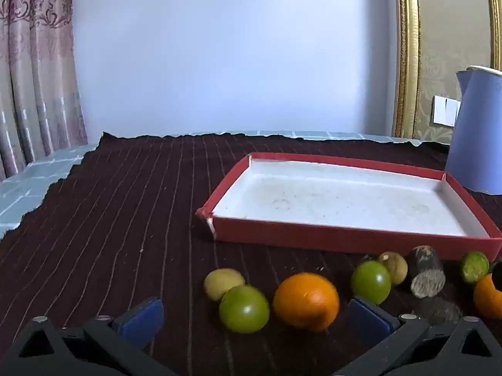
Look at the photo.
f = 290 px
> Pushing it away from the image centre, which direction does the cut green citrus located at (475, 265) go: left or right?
right
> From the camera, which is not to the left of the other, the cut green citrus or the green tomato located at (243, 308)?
the cut green citrus
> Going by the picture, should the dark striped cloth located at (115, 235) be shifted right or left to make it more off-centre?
left
